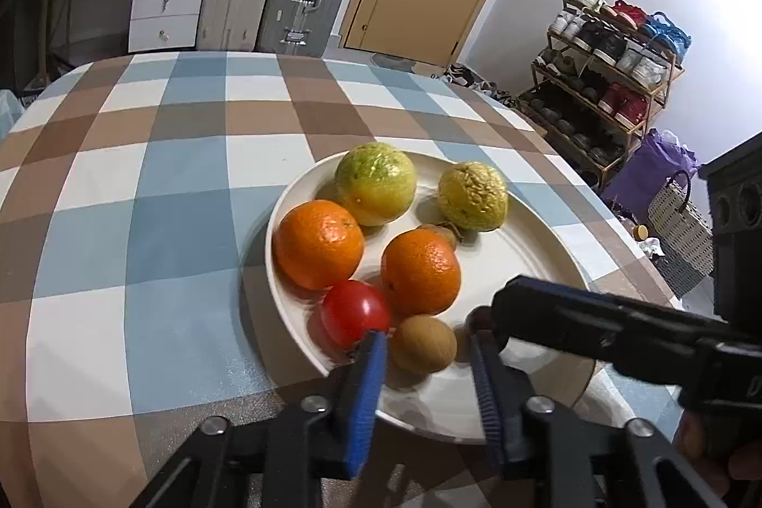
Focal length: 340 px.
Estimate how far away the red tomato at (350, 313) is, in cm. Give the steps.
Real size: about 3.3 cm
Edges: (323, 329), (382, 296)
Size in the image = sqrt((382 - 323)^2 + (329 - 296)^2) = 68 px
Distance from the camera = focal length * real size / size in the image = 340 * 3.3 / 68 = 16.5 cm
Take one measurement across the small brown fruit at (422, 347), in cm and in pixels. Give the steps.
Real size: about 3.1 cm
Edges: (420, 315), (424, 376)
Size in the image = sqrt((424 - 420)^2 + (376 - 315)^2) = 61 px
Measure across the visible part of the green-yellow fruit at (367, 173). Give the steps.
Real size: about 5.4 cm
Edges: (347, 153), (405, 212)
Size in the image = sqrt((405 - 347)^2 + (212 - 153)^2) = 83 px
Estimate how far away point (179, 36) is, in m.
1.07
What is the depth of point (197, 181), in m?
0.20
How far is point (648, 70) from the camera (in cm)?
125.8
